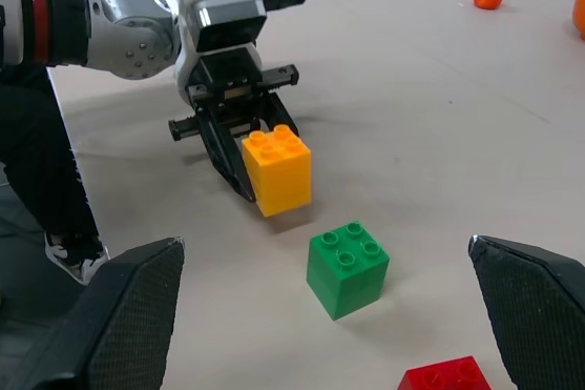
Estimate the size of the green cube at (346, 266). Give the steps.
Real size ≈ 4.5 cm
Edges: (329, 231), (365, 305)
Size in pixels = √((365 − 329)² + (305 − 231)²) = 82 px
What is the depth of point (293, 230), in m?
0.267
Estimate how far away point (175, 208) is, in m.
0.282
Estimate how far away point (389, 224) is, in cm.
27.0
